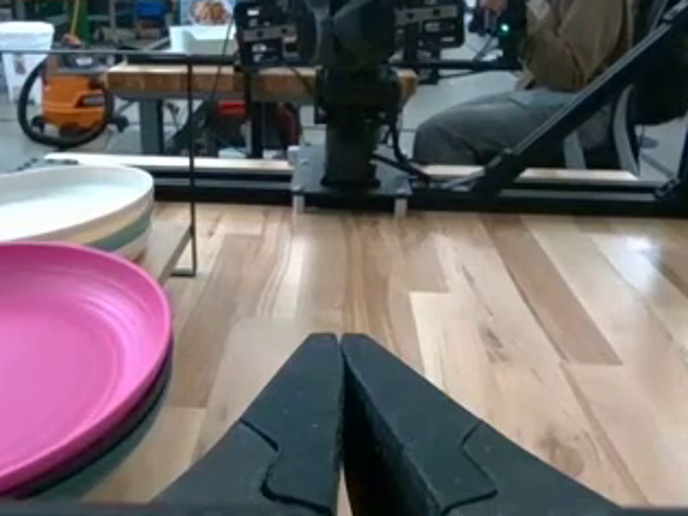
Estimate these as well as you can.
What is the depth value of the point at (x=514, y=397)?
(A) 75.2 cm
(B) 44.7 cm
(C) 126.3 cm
B

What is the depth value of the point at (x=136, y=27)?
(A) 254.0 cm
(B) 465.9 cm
B

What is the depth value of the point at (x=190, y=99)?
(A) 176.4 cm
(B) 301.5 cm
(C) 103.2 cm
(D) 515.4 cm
A

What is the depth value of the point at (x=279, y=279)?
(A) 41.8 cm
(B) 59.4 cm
B

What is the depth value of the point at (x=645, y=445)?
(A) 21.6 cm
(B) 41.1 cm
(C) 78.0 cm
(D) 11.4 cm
B

